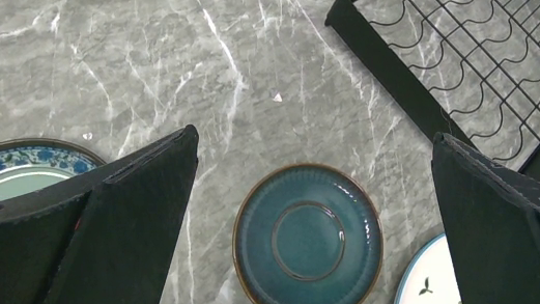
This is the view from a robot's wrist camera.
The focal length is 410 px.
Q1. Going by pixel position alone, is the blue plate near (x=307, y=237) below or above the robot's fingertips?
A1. below

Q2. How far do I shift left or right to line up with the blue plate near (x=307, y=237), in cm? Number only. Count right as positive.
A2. -1.6

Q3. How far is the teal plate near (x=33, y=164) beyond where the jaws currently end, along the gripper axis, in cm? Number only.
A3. 7.7

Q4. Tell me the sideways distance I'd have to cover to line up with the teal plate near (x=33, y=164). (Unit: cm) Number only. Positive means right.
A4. -23.5

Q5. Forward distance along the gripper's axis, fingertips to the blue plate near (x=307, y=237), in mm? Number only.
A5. 54

